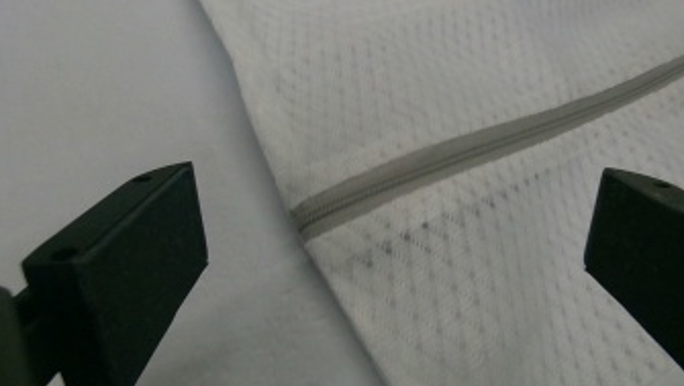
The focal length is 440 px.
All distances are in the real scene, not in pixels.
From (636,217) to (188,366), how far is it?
11.1 cm

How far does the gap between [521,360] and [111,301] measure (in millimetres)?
110

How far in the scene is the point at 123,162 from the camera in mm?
148

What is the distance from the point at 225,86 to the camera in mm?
169

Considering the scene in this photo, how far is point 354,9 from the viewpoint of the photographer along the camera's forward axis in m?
0.196

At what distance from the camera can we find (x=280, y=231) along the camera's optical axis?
0.141m

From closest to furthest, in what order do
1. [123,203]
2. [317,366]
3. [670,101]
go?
[123,203], [317,366], [670,101]

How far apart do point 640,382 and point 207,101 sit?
0.169m

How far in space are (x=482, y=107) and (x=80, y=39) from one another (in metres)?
0.157

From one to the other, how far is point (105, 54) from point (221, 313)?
0.112m

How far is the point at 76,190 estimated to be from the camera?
0.141 m

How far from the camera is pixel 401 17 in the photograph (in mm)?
194

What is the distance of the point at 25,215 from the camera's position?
13.5cm

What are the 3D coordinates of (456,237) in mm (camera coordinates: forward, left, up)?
(143, -38, -15)

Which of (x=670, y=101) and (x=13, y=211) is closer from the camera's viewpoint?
(x=13, y=211)

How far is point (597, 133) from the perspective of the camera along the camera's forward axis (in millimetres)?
171

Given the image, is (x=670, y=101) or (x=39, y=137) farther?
(x=670, y=101)

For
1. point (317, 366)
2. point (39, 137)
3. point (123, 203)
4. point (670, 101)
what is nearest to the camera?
point (123, 203)

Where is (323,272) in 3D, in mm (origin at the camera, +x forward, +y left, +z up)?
(133, 5, -24)

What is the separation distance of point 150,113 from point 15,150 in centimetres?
4.2

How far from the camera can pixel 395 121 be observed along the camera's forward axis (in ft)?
0.528

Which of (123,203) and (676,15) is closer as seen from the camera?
(123,203)

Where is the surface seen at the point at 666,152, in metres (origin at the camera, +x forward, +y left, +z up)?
(0.169, -0.130, 0.016)
